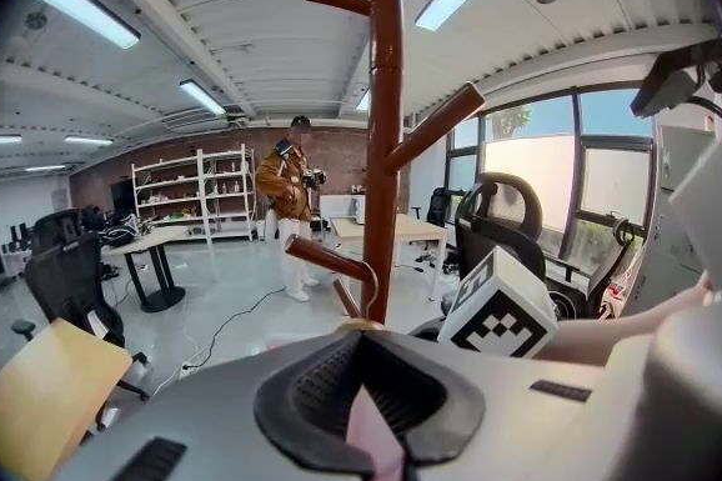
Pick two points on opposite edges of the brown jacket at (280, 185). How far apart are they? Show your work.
Physical size: about 36.7 cm
Endpoints: (257, 188), (302, 183)
Apparent size = sqrt((302 - 257)^2 + (188 - 183)^2) = 45 px
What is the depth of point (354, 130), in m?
4.438
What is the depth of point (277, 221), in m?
1.587
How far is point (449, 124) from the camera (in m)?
0.105
